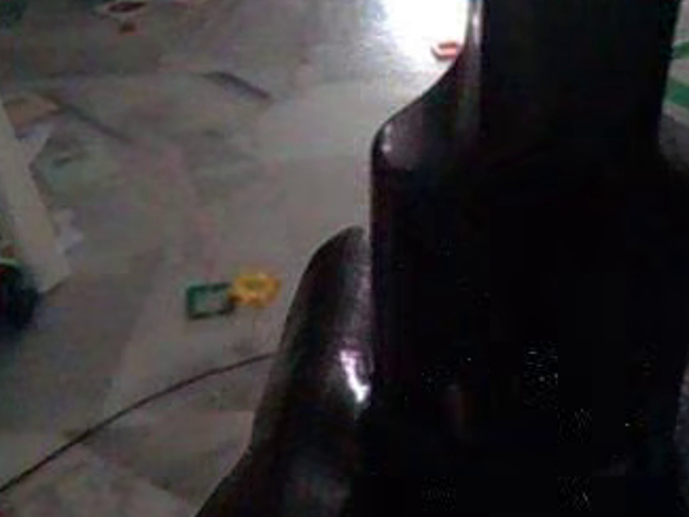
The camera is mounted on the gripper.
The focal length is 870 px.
i need the depth for the point at (49, 289)
In inches, please. A rough figure will do.
53

i need the depth for the point at (198, 335)
In inches, please. A rough figure will do.
49

i need the depth for the point at (325, 378)
In inches, please. A rough figure will do.
3

i need the depth for the point at (174, 270)
In inches, please. A rough figure will do.
54

i need the depth for the point at (573, 441)
In inches, please. A rough figure will do.
2

